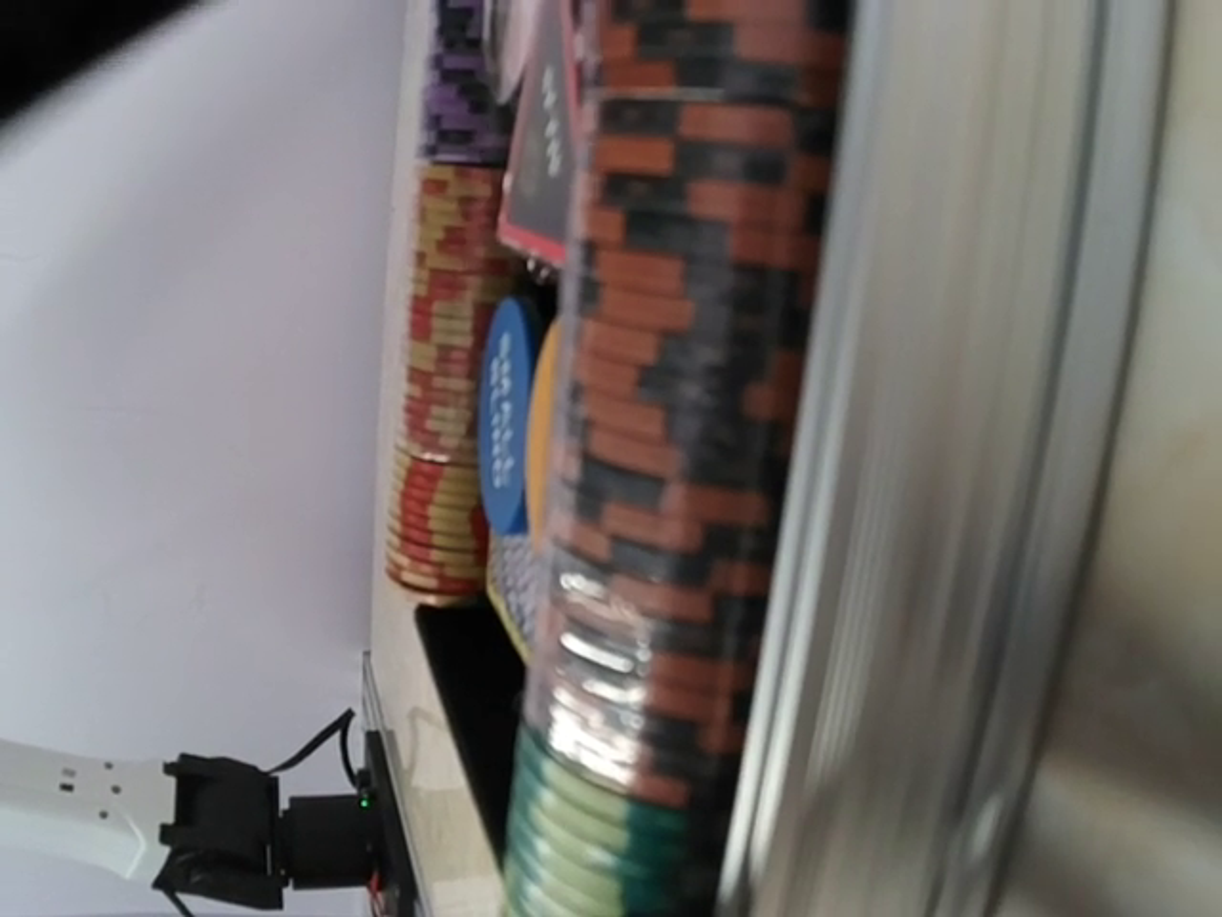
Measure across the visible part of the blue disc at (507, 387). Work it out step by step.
Real span ≈ 4.7 cm
Opposite edges: (497, 531), (514, 299)
Span in pixels = √((514 − 497)² + (531 − 299)²) = 233 px
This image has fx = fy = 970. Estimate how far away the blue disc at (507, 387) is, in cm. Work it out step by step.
Depth = focal length × real span ÷ span in pixels = 970 × 4.7 ÷ 233 = 19.6 cm
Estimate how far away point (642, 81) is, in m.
0.086
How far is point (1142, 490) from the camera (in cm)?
8.3
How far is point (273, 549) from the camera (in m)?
0.765
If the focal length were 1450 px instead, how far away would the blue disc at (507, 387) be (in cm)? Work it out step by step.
Depth = focal length × real span ÷ span in pixels = 1450 × 4.7 ÷ 233 = 29.2 cm
